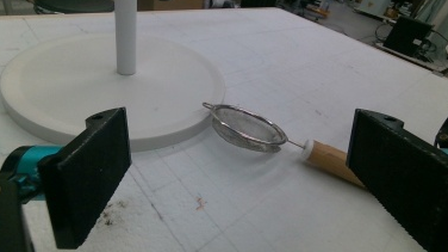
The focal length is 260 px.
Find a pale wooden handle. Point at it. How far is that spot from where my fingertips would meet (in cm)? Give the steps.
Where the fingertips would meet: at (235, 125), depth ≈ 11.4 cm
Pale wooden handle: at (328, 158), depth ≈ 20.9 cm
Ahead = object depth - fingertip depth = 20.9 - 11.4 = 9.5 cm
Right of the fingertips ≈ 8.3 cm
Down from the fingertips ≈ 3.3 cm
Straight-line distance = sqrt(ahead^2 + right^2 + down^2) = sqrt(9.5^2 + 8.3^2 + 3.3^2) = 13.0 cm
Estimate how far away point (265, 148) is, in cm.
21.0
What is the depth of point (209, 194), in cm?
18.0
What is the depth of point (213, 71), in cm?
30.9
